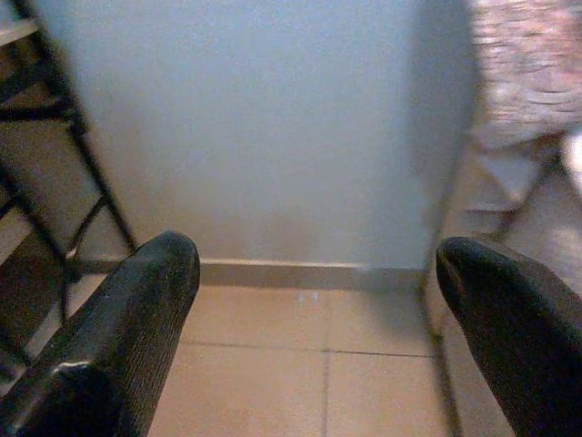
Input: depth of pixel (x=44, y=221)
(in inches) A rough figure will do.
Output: Looks like 35 inches.
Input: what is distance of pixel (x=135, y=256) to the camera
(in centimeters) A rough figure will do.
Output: Estimated at 8 centimeters.
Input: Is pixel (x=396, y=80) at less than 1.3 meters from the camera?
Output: yes
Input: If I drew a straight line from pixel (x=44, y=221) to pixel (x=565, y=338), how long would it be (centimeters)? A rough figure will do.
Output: That's roughly 104 centimeters.
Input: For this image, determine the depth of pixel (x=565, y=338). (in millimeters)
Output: Roughly 60 millimeters.
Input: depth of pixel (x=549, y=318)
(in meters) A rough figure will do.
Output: Somewhere near 0.06 meters.
